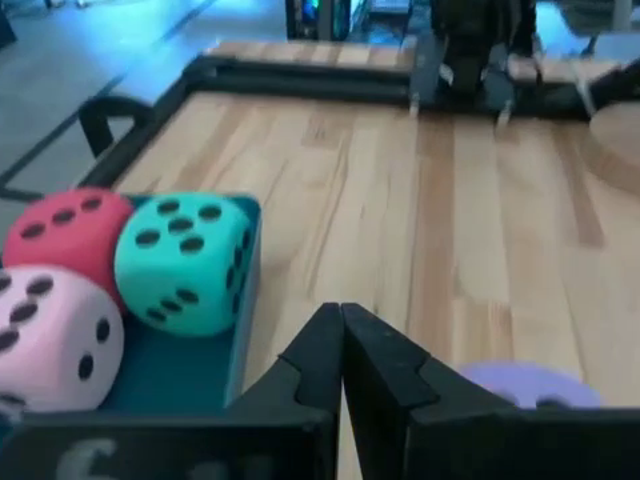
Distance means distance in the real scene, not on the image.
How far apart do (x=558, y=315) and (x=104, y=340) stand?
0.331 metres

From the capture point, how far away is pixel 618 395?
0.292 meters

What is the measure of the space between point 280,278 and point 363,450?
0.942 ft

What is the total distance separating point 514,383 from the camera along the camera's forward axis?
21.5 cm

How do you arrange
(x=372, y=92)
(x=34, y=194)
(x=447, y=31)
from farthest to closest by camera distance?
(x=34, y=194) → (x=372, y=92) → (x=447, y=31)

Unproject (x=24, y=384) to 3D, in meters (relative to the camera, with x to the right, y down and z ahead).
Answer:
(-0.162, 0.079, 0.228)

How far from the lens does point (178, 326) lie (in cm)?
30.8

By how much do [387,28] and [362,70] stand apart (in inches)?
80.49

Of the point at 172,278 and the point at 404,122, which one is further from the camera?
the point at 404,122

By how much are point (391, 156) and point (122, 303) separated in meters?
0.320

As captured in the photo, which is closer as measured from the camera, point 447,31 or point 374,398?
point 374,398

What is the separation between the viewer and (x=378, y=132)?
522 mm

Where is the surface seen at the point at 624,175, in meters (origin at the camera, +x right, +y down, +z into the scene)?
(0.297, -0.063, 0.429)

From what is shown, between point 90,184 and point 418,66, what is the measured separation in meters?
0.438

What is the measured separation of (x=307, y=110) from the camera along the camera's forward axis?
0.564m

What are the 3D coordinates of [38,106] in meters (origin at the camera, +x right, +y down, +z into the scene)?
(-1.600, -0.761, 2.376)

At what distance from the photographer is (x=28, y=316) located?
0.246 metres

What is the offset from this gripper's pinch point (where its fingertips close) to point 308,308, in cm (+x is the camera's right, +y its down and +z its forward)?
(-1.5, 3.5, 23.6)

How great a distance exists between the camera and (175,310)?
0.295 m

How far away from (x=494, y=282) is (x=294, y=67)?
42.2 cm

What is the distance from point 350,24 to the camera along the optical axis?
224.2 cm

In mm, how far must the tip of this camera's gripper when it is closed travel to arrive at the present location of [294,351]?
34

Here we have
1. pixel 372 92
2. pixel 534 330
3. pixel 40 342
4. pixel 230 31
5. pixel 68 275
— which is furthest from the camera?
pixel 230 31

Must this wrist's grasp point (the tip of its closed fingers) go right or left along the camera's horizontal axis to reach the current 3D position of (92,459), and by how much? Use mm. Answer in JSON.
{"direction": "left", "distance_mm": 25}

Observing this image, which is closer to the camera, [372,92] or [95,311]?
[95,311]

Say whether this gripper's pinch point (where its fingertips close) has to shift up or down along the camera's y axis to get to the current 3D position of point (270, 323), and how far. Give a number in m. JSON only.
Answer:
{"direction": "down", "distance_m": 0.045}

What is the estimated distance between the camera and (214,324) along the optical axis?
29.8 cm
